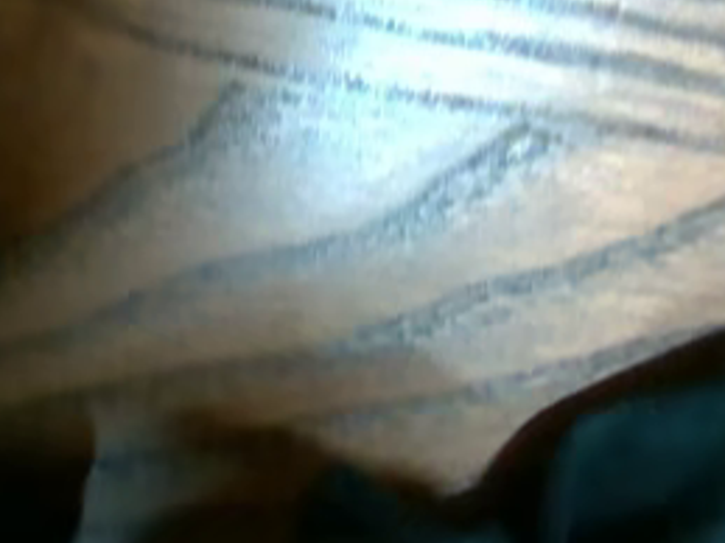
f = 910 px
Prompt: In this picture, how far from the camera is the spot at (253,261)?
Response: 0.099 metres

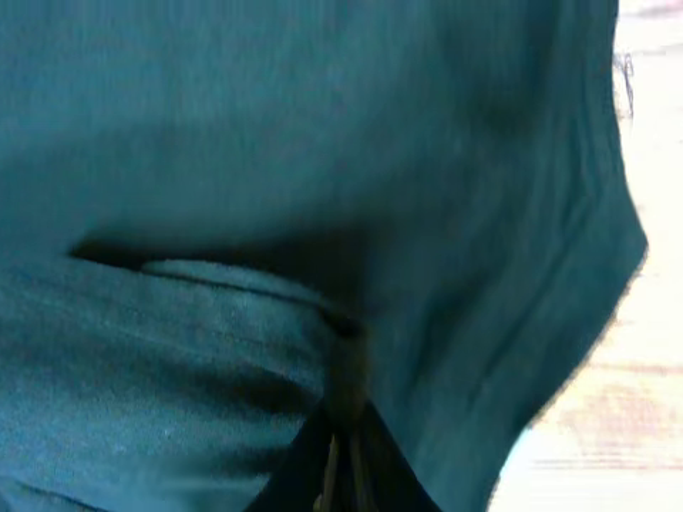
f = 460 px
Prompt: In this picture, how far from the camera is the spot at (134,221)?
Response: 0.181 metres

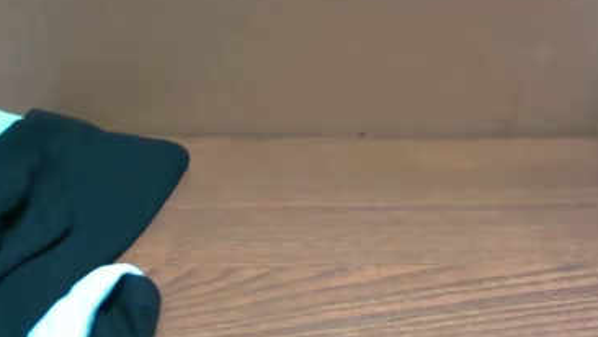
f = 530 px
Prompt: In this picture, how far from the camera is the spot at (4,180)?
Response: 0.437 metres

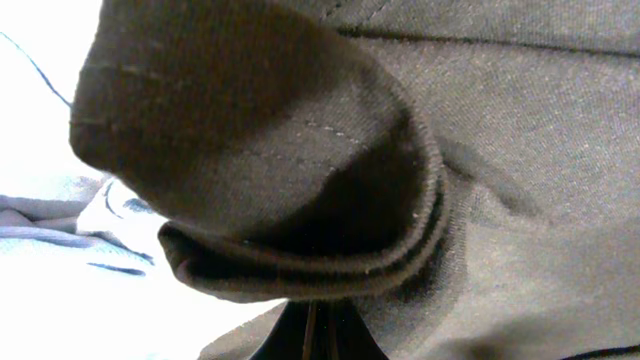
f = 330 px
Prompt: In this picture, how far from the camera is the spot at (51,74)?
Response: 0.067 metres

